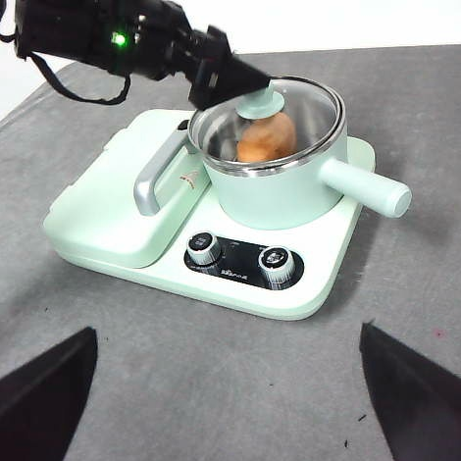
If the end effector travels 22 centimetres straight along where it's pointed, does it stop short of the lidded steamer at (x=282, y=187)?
yep

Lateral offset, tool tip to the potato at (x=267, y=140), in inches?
1.6 inches to the right

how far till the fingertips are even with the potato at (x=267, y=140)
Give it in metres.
0.346 metres

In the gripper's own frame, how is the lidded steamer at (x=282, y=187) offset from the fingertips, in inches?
2.1 inches to the right; 1.6 inches down; 12.2 inches forward

